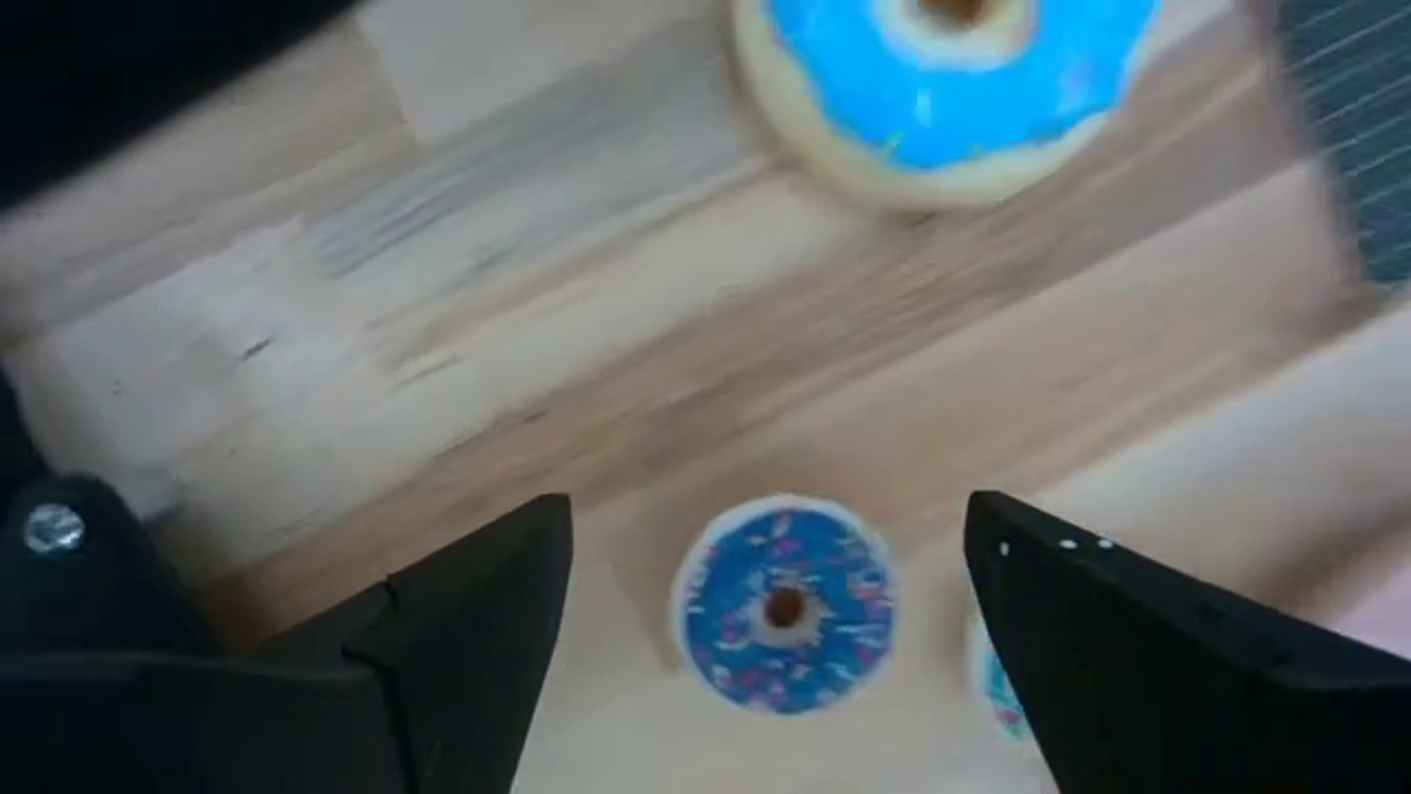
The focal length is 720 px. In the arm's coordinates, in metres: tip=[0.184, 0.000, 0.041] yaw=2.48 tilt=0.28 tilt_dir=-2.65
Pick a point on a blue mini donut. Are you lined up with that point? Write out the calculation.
Blue mini donut: at (790, 548)
Spot straight below the gripper: (726, 465)
Offset right in the image ≈ 0.012 m
Offset up in the image ≈ -0.015 m
Image right, in the arm's axes = (cos(yaw), sin(yaw)) = (cos(2.48), sin(2.48)) = (-0.789, 0.614)
Image up, in the arm's axes = (-sin(yaw), cos(yaw)) = (-0.614, -0.789)
Move = offset right × image right + offset up × image up = 0.012 × (-0.789, 0.614) + (-0.015) × (-0.614, -0.789) = (0.000, 0.019) m
New position = tip + move = (0.184, 0.000) + (0.000, 0.019) = (0.184, 0.019) m
Length of the move = √(0.000² + 0.019²) = 0.019 m
Lined up (within 0.02 m)? 0.019 < 0.02, so yes
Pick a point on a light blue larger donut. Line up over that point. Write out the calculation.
Light blue larger donut: at (938, 113)
Spot straight below the gripper: (726, 465)
Offset right in the image ≈ 0.036 m
Offset up in the image ≈ 0.071 m
Image right, in the arm's axes = (cos(yaw), sin(yaw)) = (cos(2.48), sin(2.48)) = (-0.789, 0.614)
Image up, in the arm's axes = (-sin(yaw), cos(yaw)) = (-0.614, -0.789)
Move = offset right × image right + offset up × image up = 0.036 × (-0.789, 0.614) + 0.071 × (-0.614, -0.789) = (-0.072, -0.034) m
New position = tip + move = (0.184, 0.000) + (-0.072, -0.034) = (0.112, -0.034) m
Length of the move = √((-0.072)² + (-0.034)²) = 0.080 m
Lined up before moving (within 0.02 m)? 0.080 ≥ 0.02, so no
